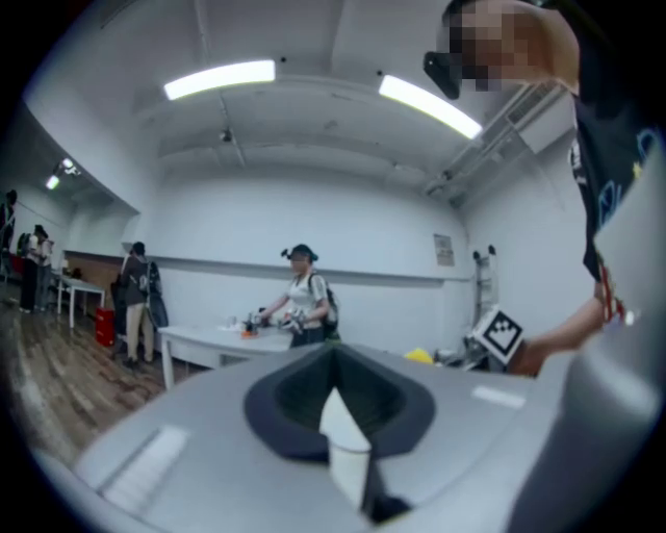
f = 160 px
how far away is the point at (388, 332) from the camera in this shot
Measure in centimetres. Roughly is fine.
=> Roughly 203 centimetres from the viewpoint.
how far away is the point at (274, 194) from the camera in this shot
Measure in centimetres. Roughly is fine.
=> Roughly 206 centimetres from the viewpoint.
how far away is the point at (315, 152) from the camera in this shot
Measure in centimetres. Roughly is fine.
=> Roughly 200 centimetres from the viewpoint.
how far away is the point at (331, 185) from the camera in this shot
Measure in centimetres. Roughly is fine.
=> Roughly 225 centimetres from the viewpoint.
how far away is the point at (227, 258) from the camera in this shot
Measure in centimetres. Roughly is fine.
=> Roughly 177 centimetres from the viewpoint.
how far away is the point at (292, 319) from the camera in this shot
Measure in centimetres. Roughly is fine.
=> Roughly 104 centimetres from the viewpoint.
